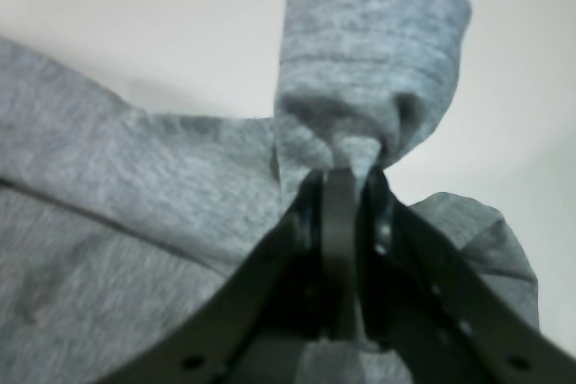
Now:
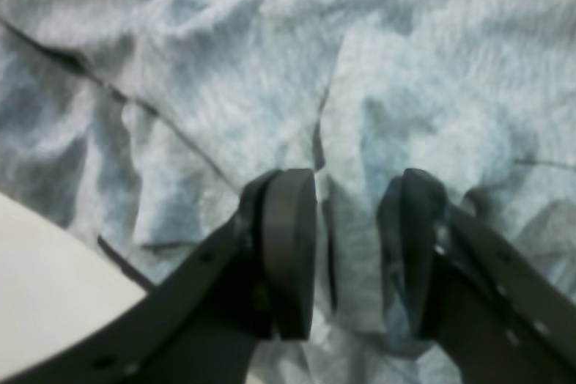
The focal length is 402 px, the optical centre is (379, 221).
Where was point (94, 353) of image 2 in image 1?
on the gripper
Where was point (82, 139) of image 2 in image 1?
out of view
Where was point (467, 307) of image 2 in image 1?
on the gripper
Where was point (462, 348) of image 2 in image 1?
on the gripper
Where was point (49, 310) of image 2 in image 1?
out of view
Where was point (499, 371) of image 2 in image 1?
on the gripper
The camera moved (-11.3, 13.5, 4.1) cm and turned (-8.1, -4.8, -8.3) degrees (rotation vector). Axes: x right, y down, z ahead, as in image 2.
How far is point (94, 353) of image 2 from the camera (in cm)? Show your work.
Match in image 1: it moves with the camera, so can't triangulate
Depth by eye ~ 5.5 cm
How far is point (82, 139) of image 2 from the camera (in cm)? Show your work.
Match in image 1: out of view, so can't triangulate
Depth by eye ~ 14.2 cm
